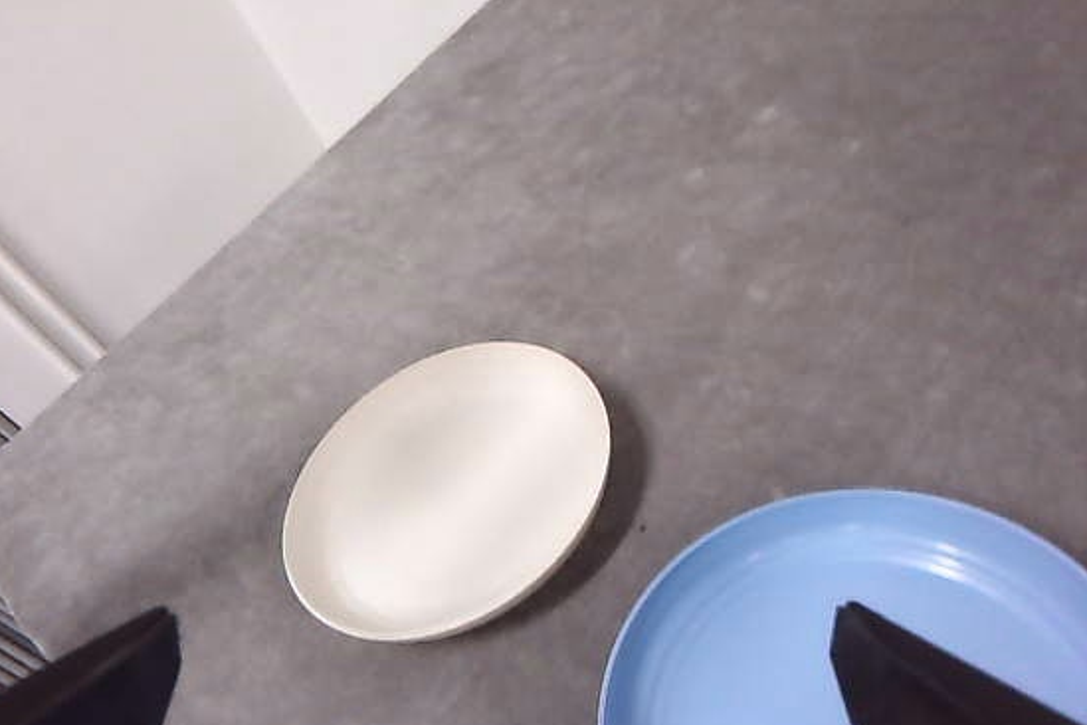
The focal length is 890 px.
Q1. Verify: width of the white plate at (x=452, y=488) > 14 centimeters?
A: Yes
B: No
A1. A

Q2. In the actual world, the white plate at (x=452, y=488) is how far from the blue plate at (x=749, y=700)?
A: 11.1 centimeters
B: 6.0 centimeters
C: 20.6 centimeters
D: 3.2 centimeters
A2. C

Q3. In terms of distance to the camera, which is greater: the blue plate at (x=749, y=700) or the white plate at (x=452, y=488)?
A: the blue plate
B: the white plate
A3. B

